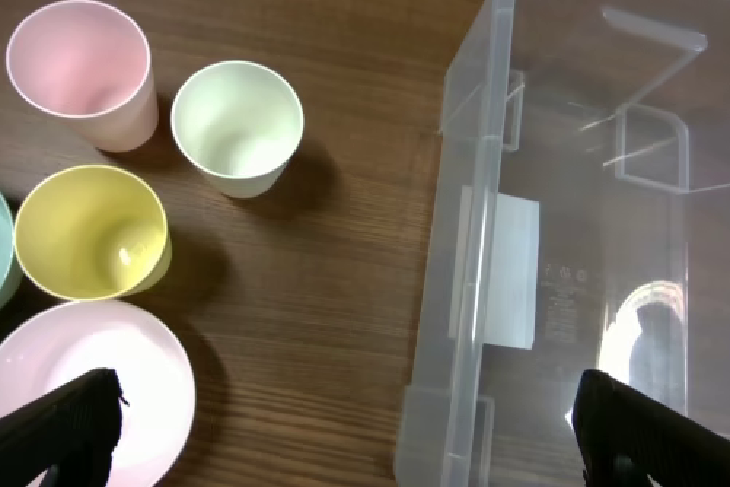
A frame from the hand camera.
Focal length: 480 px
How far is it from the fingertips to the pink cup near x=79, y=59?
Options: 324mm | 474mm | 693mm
324mm
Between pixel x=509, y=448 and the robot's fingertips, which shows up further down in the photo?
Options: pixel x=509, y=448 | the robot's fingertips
pixel x=509, y=448
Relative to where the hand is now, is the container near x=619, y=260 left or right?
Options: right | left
right
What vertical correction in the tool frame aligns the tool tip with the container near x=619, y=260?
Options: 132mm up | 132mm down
132mm down
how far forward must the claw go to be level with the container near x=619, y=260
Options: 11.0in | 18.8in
11.0in
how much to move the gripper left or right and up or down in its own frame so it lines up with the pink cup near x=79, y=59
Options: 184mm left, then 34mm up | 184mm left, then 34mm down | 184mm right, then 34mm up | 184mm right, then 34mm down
184mm left, then 34mm up
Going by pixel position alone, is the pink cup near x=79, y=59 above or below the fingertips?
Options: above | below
above
